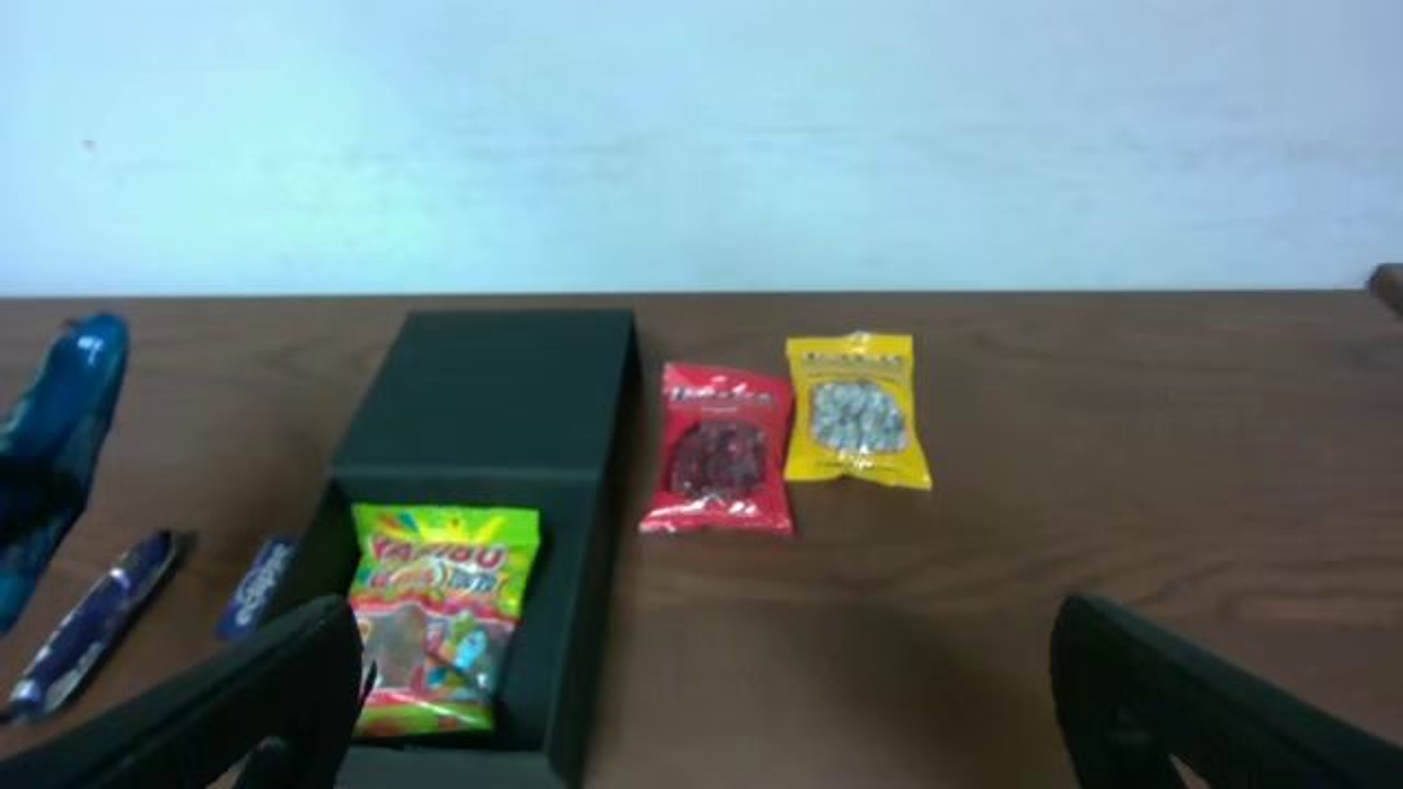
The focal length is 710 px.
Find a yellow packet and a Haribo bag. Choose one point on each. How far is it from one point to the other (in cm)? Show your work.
Yellow packet: at (856, 439), depth ≈ 56.5 cm
Haribo bag: at (435, 592), depth ≈ 49.2 cm
Gap across the image ≈ 32.4 cm
Depth gap = 56.5 − 49.2 = 7.3 cm
Straight-line distance = √(gap across the image² + depth gap²) = √(32.4² + 7.3²) = 33.2 cm
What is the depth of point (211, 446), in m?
0.636
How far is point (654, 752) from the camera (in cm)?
43.5
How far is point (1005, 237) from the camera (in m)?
0.710
